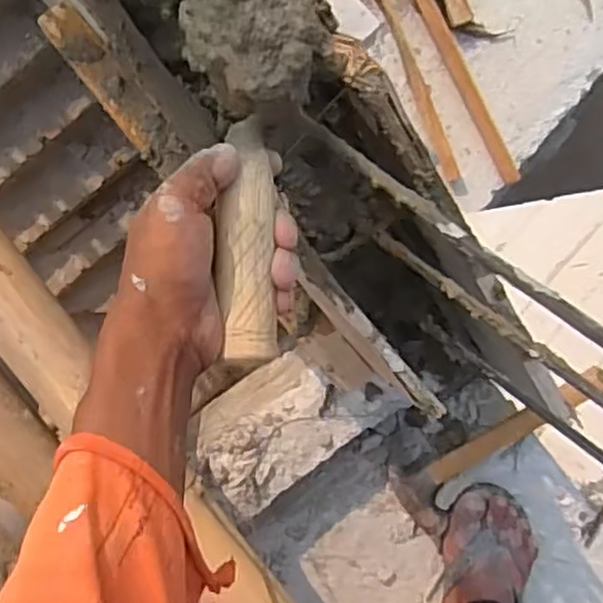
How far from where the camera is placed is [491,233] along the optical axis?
6.973ft

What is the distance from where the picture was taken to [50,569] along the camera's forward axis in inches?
11.19

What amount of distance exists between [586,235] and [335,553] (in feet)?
3.35

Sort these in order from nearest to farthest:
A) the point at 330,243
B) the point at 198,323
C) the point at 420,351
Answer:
the point at 198,323 < the point at 330,243 < the point at 420,351

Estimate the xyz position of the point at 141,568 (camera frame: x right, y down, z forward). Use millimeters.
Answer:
(-68, 112, 298)

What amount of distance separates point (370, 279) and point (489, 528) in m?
0.34

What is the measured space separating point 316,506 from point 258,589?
17.4cm

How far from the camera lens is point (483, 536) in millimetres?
841

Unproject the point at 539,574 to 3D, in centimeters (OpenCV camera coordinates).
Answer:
(27.7, 32.1, 89.5)

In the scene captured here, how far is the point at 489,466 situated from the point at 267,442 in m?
0.27

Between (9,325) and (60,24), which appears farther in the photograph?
(9,325)

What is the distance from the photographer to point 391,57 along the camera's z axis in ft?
8.96

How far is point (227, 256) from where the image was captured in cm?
37.5

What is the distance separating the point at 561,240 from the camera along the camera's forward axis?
1.68 metres

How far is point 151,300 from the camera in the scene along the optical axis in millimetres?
343

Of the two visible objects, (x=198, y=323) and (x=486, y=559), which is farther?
(x=486, y=559)

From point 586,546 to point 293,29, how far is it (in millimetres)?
763

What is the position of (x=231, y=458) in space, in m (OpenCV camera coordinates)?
(-0.079, 0.170, 0.773)

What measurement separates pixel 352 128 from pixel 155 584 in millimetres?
371

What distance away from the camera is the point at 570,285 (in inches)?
58.05

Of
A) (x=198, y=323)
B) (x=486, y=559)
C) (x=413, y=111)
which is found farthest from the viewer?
(x=413, y=111)

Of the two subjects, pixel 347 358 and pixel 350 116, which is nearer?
pixel 350 116

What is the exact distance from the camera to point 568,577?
2.956 ft
